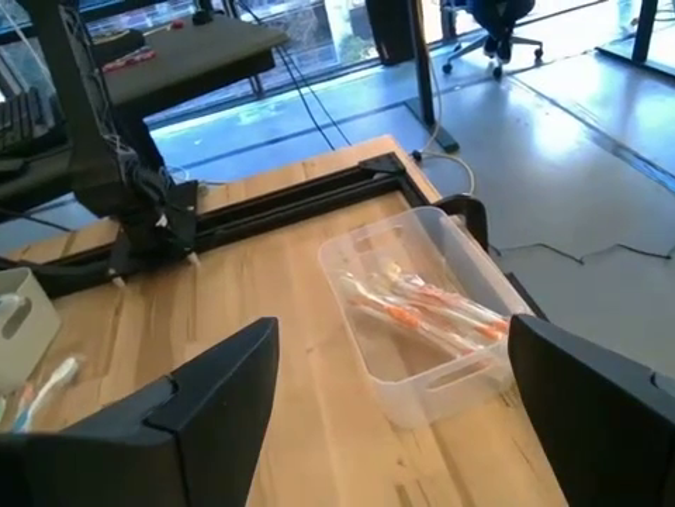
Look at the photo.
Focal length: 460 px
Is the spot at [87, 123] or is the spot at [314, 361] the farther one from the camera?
The spot at [87, 123].
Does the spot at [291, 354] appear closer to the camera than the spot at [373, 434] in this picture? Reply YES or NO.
NO.
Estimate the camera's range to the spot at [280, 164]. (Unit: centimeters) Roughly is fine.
Approximately 281 cm.
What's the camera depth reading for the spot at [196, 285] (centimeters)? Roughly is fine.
Approximately 61 cm.
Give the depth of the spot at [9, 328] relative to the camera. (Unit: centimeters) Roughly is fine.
Approximately 52 cm.
